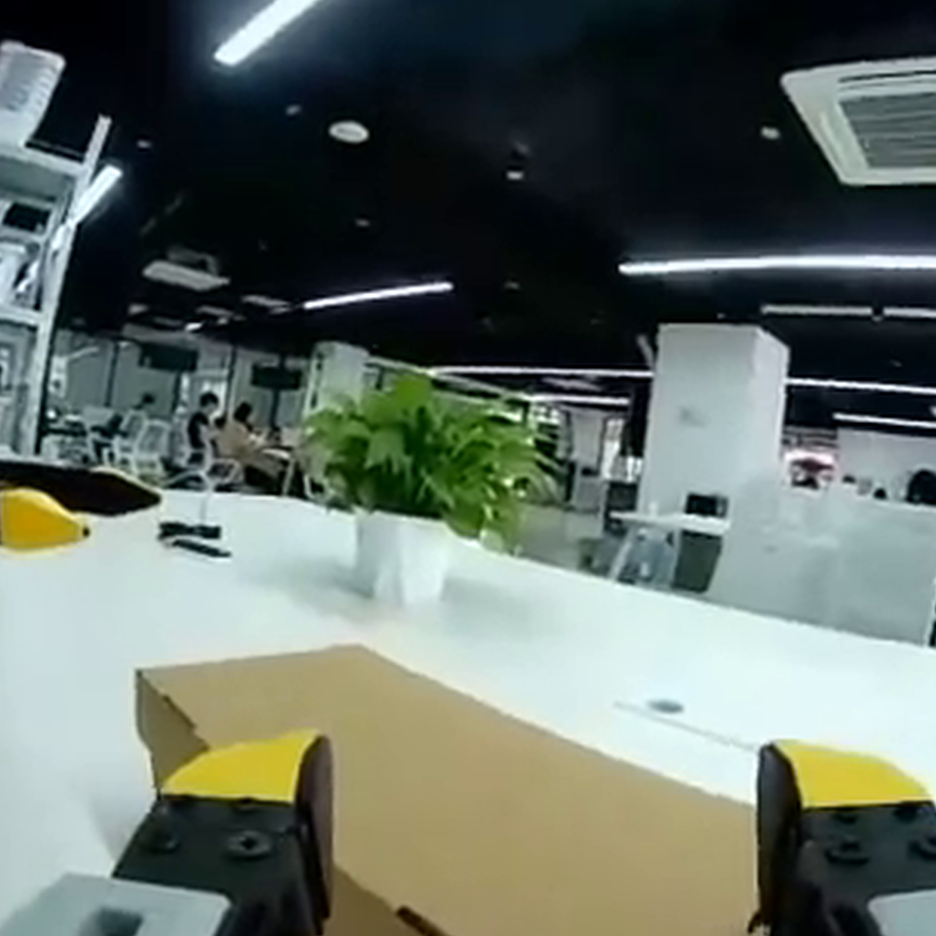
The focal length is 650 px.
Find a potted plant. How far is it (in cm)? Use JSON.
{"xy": [411, 472], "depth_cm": 86.4}
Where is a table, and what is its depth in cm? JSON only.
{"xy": [845, 706], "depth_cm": 63.2}
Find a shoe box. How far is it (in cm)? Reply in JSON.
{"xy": [472, 860], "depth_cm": 18.1}
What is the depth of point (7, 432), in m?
1.824
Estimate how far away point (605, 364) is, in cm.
548.2
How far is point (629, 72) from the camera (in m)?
2.497
